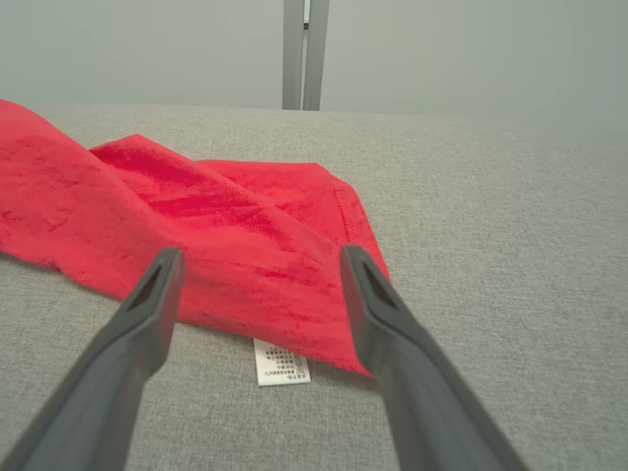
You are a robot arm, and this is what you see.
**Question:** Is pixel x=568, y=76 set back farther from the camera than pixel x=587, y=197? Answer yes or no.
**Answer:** yes

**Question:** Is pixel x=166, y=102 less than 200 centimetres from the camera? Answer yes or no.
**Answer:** yes

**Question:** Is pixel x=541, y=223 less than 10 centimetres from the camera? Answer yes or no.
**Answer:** no

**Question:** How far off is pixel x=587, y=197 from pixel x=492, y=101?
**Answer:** I'd say 48.6 centimetres.

